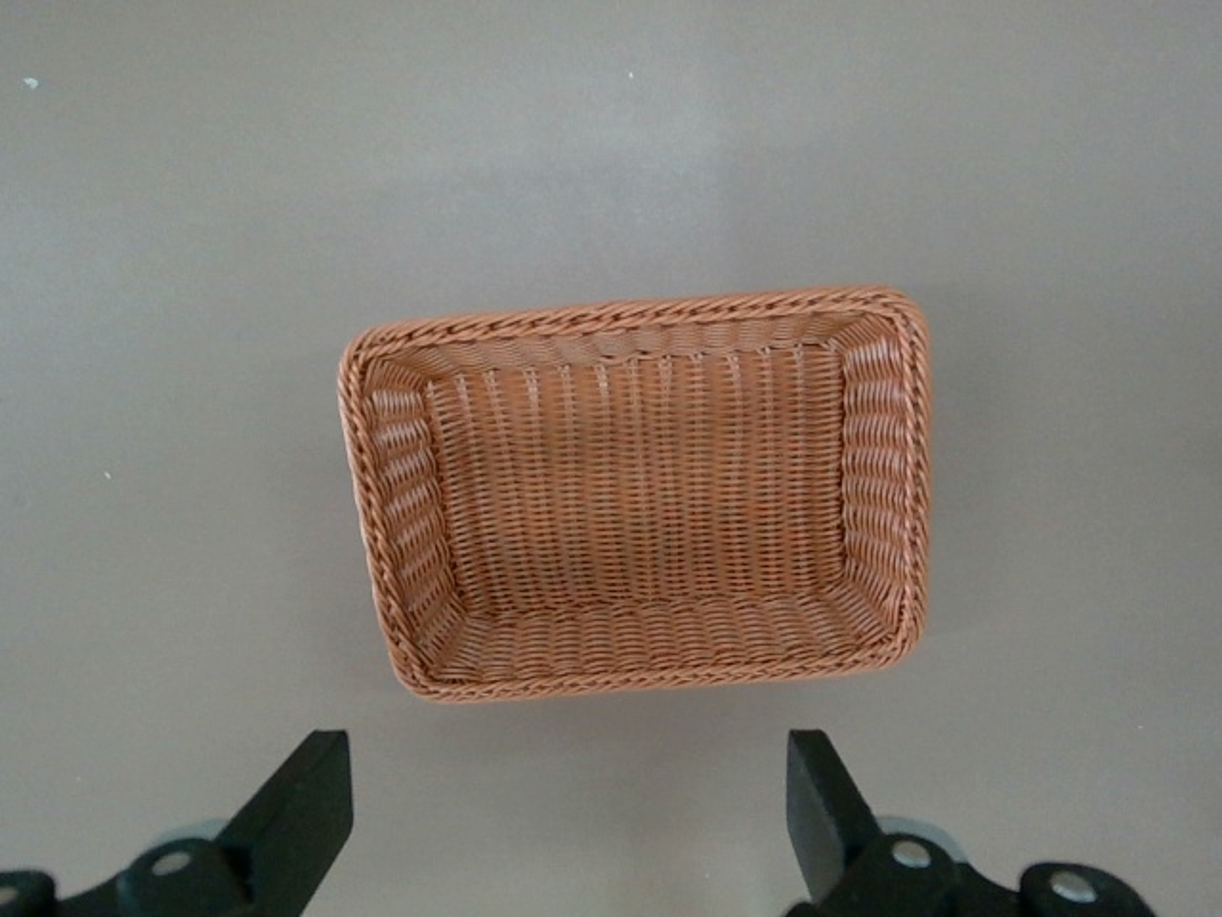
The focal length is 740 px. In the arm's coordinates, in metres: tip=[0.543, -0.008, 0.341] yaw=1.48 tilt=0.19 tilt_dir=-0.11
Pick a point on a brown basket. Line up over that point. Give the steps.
Brown basket: at (669, 491)
Going straight down, the gripper lands at: (602, 419)
Error right in the picture ≈ 0.044 m
Error up in the picture ≈ -0.051 m
Picture right, in the arm's axes = (cos(yaw), sin(yaw)) = (cos(1.48), sin(1.48)) = (0.091, 0.996)
Picture up, in the arm's axes = (-sin(yaw), cos(yaw)) = (-0.996, 0.091)
Move = error right · picture right + error up · picture up = 0.044 · (0.091, 0.996) + (-0.051) · (-0.996, 0.091) = (0.055, 0.039) m
New position = tip + move = (0.543, -0.008) + (0.055, 0.039) = (0.598, 0.031) m
Length of the move = √(0.055² + 0.039²) = 0.067 m
Lined up before moving (within 0.02 m)? 0.067 ≥ 0.02, so no
